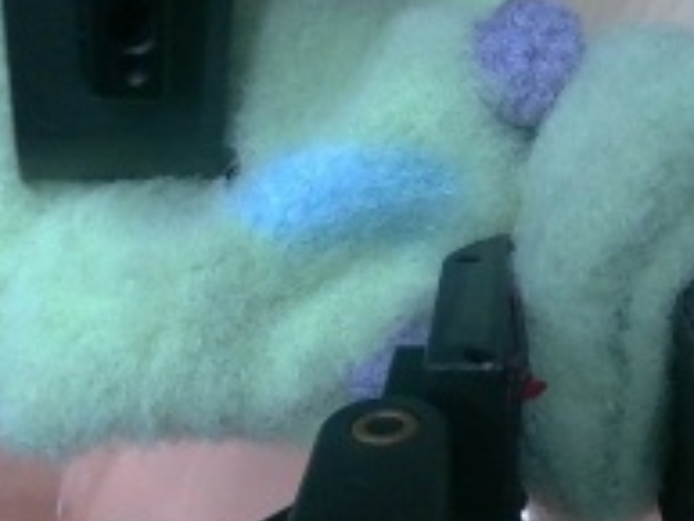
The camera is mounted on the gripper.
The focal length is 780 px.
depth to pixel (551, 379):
3.3 inches
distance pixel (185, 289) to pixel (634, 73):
2.4 inches
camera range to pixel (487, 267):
3.4 inches
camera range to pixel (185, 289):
4.1 inches
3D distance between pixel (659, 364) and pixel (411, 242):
1.2 inches
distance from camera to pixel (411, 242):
3.6 inches
